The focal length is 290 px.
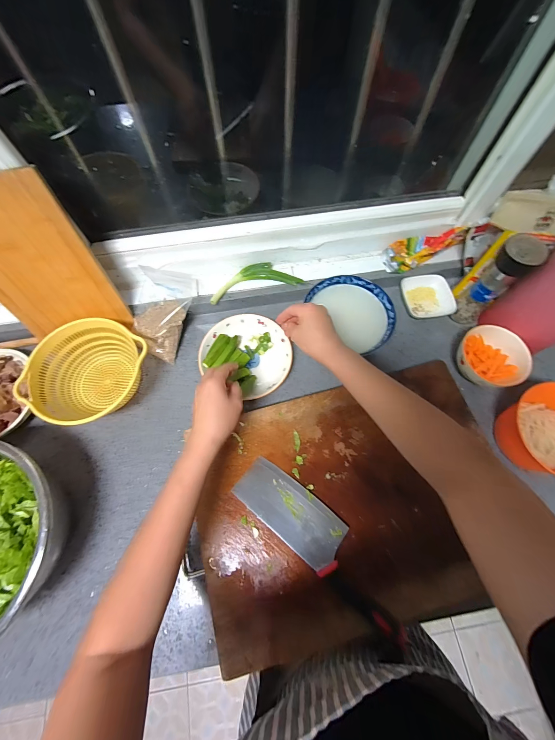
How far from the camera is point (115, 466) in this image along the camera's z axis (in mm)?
506

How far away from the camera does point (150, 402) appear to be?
54.7 cm

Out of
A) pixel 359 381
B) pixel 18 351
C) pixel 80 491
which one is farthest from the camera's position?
pixel 18 351

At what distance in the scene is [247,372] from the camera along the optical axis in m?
0.543

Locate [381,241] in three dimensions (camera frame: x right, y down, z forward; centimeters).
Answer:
(21.9, -27.2, 60.5)

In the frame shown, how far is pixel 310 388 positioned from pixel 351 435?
11.9 cm

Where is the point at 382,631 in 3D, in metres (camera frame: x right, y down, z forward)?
(0.141, 0.349, 0.383)

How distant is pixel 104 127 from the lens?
74.4 centimetres

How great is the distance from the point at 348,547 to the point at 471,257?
576 mm

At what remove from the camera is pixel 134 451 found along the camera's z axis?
513 mm

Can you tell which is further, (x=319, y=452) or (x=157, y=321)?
(x=157, y=321)

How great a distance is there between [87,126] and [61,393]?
67.8 centimetres

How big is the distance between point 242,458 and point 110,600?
0.245 m

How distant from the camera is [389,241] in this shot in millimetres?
611

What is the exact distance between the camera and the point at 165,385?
55.9cm

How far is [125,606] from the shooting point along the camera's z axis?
26.9 cm

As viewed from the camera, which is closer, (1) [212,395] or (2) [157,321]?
(1) [212,395]

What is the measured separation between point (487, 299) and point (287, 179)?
444 mm

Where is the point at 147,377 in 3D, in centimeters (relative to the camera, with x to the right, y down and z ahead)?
(-25.7, 1.5, 56.8)

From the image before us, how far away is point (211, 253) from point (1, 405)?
1.523 ft

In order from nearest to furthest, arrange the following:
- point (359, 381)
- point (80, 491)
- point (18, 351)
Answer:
point (359, 381) → point (80, 491) → point (18, 351)

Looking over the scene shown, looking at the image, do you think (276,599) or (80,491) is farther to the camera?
(80,491)

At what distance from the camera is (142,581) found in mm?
282
